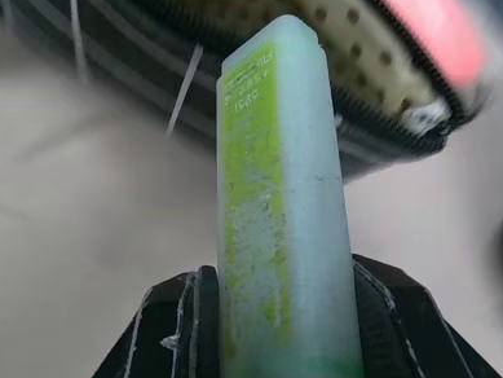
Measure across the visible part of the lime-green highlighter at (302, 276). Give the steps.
True span ≈ 2.2 cm
Opposite edges: (220, 280), (352, 274)
Span in the image = √((352 − 220)² + (280 − 274)²) = 132 px
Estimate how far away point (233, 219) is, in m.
0.094
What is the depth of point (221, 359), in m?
0.079
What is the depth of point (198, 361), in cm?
6.9
